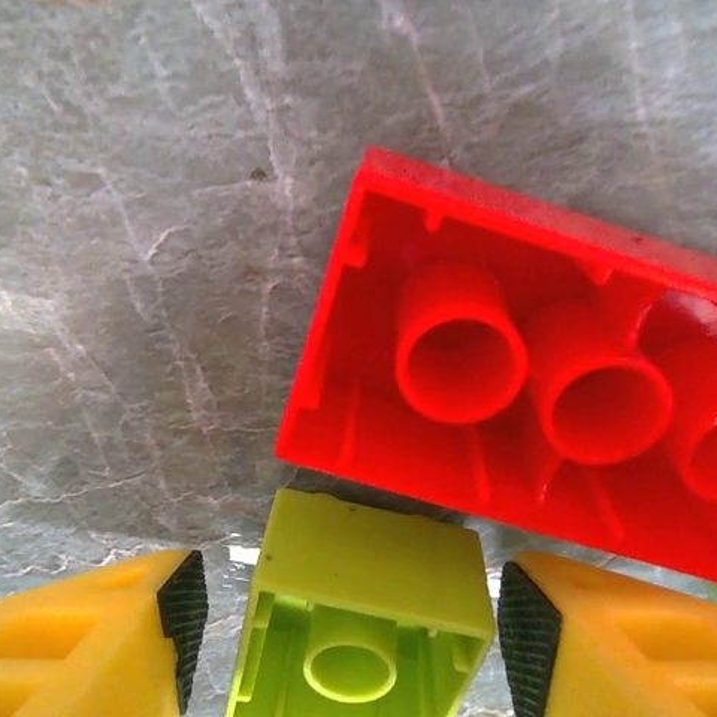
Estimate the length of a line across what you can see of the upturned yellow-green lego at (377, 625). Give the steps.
Real size ≈ 3.1 cm
Edge pixels: (250, 600), (488, 647)
Size in the image = √((488 - 250)² + (647 - 600)²) = 243 px
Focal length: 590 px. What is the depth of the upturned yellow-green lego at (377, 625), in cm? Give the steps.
Depth = focal length × real size / size in the image = 590 × 3.1 / 243 = 7.5 cm
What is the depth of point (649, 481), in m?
0.070
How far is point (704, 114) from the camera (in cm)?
6.6
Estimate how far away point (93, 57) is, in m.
0.069
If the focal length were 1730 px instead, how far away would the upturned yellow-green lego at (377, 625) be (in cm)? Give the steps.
Depth = focal length × real size / size in the image = 1730 × 3.1 / 243 = 22.1 cm
